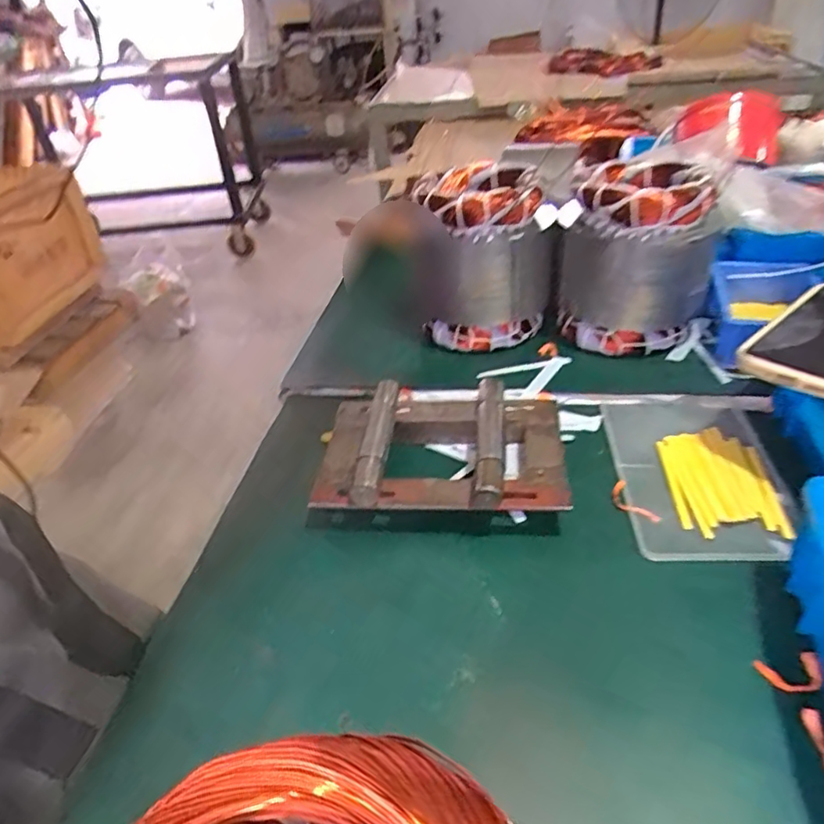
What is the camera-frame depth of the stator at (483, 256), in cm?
66.2
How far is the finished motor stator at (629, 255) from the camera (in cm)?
62.6
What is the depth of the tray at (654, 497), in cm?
49.7
